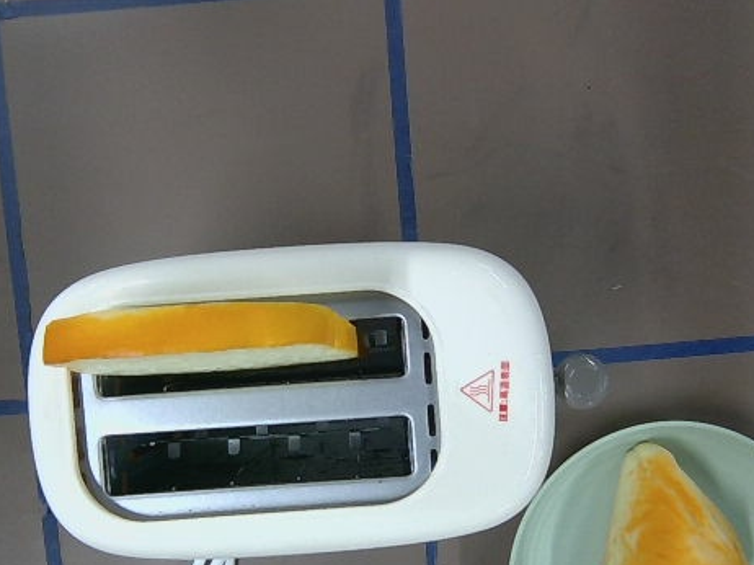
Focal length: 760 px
| est. length of the white rounded two-slot plastic toaster at (x=418, y=440) (cm) | 21.8 |
| the white rounded two-slot plastic toaster at (x=418, y=440) real width (cm) | 12.7 |
| the white rounded two-slot plastic toaster at (x=418, y=440) vs the pale green round plate at (x=558, y=544) nearer | white rounded two-slot plastic toaster |
| distance from the white rounded two-slot plastic toaster at (x=418, y=440) to the pale green round plate at (x=558, y=544) (cm) | 21.0 |
